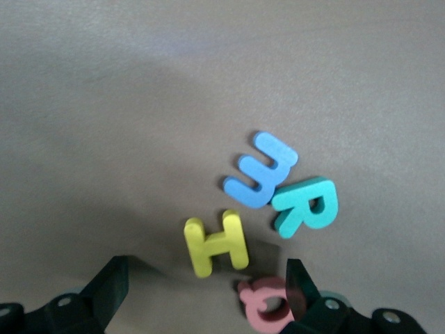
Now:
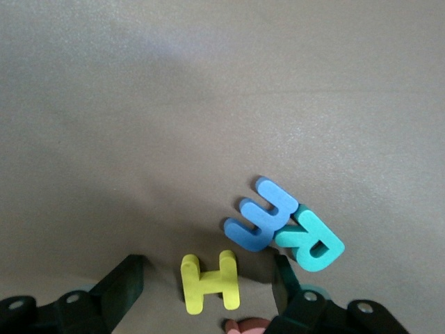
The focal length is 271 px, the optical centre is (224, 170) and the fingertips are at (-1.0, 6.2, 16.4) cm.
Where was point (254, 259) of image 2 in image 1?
[257, 216]
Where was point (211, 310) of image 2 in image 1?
[221, 273]
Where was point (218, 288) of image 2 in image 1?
[225, 247]
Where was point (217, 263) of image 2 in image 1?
[220, 222]
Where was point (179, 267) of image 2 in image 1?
[183, 232]
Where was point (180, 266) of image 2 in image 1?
[183, 231]
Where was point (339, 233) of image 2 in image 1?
[342, 180]
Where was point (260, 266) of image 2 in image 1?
[264, 222]
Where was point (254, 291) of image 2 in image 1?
[262, 248]
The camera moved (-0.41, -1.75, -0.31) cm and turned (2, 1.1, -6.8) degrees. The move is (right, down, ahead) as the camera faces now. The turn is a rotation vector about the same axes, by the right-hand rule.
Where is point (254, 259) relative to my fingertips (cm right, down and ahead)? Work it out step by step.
In image 1: (257, 216)
Lens distortion: small
With the camera's turn undone = (257, 216) rotated by (-2, -1.1, 6.8) degrees = (246, 229)
Disparity in y = 229 - 259 = -30 px
Pixels from centre = 229 - 170 = 59 px
Depth = (focal length * move down - pixels from centre * move ahead) / disparity = (271 * (-1.75) - 59 * (-0.31)) / (-30) = (-474.25 - (-18.29)) / (-30) = -455.96 / (-30) = 15.2 cm
Right of the camera = (x - centre x) * depth / focal length = (254 - 224) * 15.2 / 271 = 1.7 cm
Down from the camera = (y - centre y) * depth / focal length = (259 - 170) * 15.2 / 271 = 5.0 cm
Offset = (right, down, depth) - fingertips = (1.7, 5.0, 15.2) - (-1.0, 6.2, 16.4) = (2.7, -1.2, -1.2) cm
Between the fingers? maybe
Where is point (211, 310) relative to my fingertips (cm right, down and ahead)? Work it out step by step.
In image 1: (221, 273)
Lens distortion: small
With the camera's turn undone = (221, 273) rotated by (-2, -1.1, 6.8) degrees = (203, 283)
Disparity in y = 283 - 310 = -27 px
Pixels from centre = 283 - 170 = 113 px
Depth = (focal length * move down - pixels from centre * move ahead) / disparity = (271 * (-1.75) - 113 * (-0.31)) / (-27) = (-474.25 - (-35.03)) / (-27) = -439.22 / (-27) = 16.3 cm
Right of the camera = (x - centre x) * depth / focal length = (211 - 224) * 16.3 / 271 = -0.8 cm
Down from the camera = (y - centre y) * depth / focal length = (310 - 170) * 16.3 / 271 = 8.4 cm
Offset = (right, down, depth) - fingertips = (-0.8, 8.4, 16.3) - (-1.0, 6.2, 16.4) = (0.2, 2.2, -0.1) cm
Between the fingers? no
